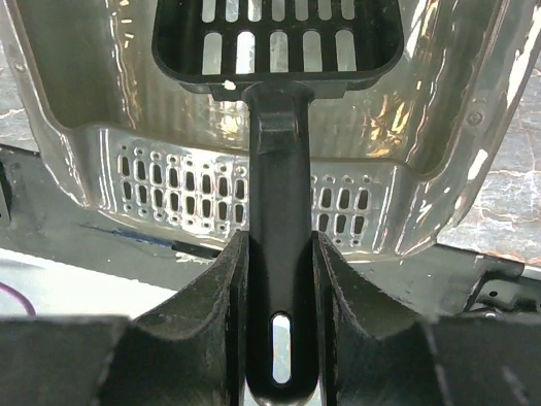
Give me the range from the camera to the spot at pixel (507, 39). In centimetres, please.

15.2 centimetres, roughly.

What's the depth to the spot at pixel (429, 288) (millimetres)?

I'd say 331 millimetres.

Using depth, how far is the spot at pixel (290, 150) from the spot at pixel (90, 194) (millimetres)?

It's about 160 millimetres.

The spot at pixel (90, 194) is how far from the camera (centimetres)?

The spot at pixel (90, 194) sits about 24.6 centimetres away.

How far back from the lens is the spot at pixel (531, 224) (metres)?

The spot at pixel (531, 224) sits about 0.282 metres away.

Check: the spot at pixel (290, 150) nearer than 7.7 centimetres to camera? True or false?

False

